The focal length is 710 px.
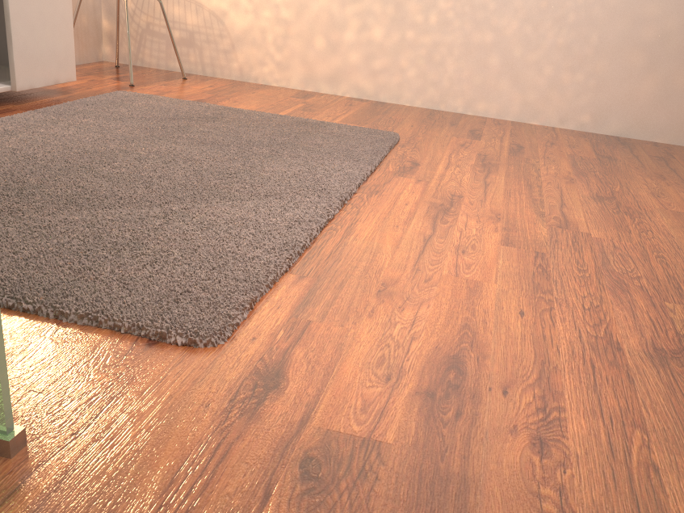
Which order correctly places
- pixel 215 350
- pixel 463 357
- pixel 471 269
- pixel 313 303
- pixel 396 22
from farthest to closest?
pixel 396 22 > pixel 471 269 > pixel 313 303 > pixel 463 357 > pixel 215 350

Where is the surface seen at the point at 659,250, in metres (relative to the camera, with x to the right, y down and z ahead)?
(0.87, -0.02, 2.00)

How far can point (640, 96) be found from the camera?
3680 mm

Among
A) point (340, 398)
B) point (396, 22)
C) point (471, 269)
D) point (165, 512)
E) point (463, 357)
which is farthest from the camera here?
point (396, 22)

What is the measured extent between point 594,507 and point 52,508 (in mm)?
671

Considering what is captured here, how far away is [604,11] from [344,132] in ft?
5.12

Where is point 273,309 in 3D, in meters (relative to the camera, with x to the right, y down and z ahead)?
(-0.13, 0.10, 1.36)

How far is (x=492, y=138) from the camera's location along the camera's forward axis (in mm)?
3307

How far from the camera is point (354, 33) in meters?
3.89

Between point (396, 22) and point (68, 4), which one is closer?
point (68, 4)

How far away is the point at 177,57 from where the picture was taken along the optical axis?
12.8ft

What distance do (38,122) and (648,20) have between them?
2.80 meters

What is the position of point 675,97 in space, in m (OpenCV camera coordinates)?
(1.64, -0.77, 3.65)

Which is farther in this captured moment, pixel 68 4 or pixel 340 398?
pixel 68 4

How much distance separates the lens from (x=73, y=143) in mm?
2293

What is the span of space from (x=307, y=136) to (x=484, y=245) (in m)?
1.15

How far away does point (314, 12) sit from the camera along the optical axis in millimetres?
3903

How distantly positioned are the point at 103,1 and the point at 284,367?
11.8 feet

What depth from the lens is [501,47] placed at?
3756mm

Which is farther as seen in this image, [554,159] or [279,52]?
[279,52]

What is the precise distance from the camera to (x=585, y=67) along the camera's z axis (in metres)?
3.70

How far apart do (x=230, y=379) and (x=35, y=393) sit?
0.28 meters

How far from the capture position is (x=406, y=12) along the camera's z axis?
12.5ft
